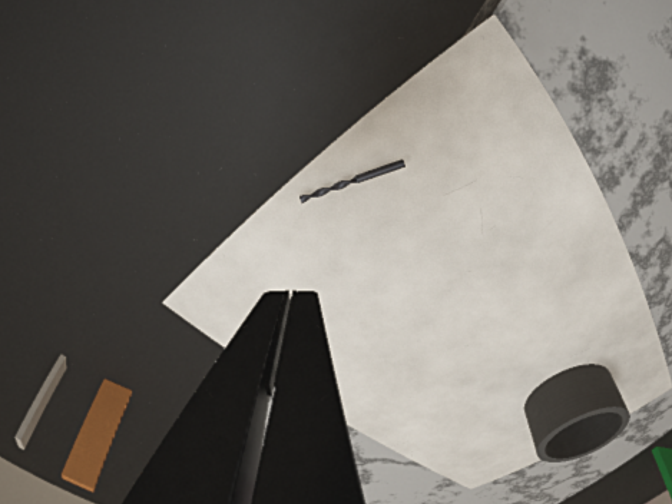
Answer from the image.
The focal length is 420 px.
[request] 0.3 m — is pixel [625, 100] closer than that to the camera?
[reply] Yes.
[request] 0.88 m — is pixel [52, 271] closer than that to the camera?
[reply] No.
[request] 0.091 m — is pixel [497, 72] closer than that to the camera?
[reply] No.
